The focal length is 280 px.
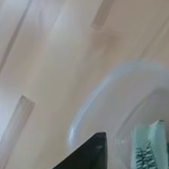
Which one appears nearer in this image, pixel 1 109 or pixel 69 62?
pixel 69 62

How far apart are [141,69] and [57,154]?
0.112 m

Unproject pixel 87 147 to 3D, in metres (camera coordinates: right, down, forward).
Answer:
(0.001, 0.021, 0.091)

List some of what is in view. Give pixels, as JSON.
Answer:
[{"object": "clear plastic bin", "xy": [100, 103]}]

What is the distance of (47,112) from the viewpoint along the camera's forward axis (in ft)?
0.906

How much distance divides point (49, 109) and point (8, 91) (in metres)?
0.063

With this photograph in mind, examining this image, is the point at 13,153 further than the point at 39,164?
Yes

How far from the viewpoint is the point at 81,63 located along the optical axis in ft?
0.861

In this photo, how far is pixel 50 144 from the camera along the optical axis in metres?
0.268

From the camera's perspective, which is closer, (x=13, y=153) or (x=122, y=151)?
(x=122, y=151)

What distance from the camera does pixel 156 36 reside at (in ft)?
0.735

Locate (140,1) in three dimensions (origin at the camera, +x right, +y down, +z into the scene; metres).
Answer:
(0.048, -0.072, 0.238)

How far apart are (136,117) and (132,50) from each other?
57 mm

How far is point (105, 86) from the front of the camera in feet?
0.799

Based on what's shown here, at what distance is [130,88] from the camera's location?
9.03 inches

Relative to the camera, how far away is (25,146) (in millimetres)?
286

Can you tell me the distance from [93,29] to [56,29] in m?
0.046

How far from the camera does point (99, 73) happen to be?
24.9 cm
